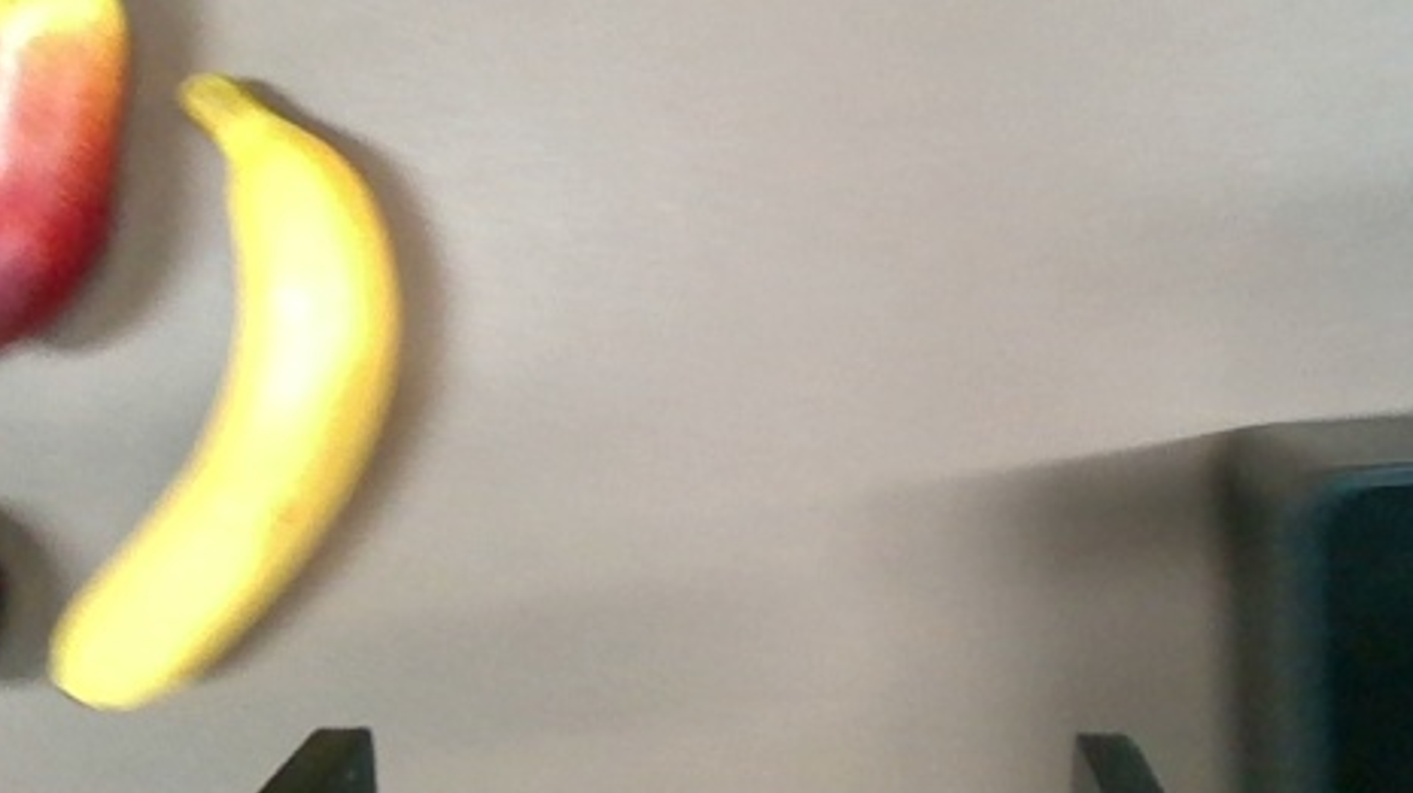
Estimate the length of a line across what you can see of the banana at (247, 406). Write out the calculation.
Actual size ≈ 16.3 cm
Opposite edges: (183, 681), (312, 133)
Apparent size = √((312 - 183)² + (681 - 133)²) = 563 px
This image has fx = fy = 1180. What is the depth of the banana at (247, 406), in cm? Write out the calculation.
Distance = focal length · actual size / apparent size = 1180 · 16.3 / 563 = 34.2 cm
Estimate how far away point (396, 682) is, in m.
0.362
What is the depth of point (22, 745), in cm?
38.2
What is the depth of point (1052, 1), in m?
0.316
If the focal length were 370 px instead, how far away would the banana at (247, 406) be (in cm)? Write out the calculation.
Distance = focal length · actual size / apparent size = 370 · 16.3 / 563 = 10.7 cm
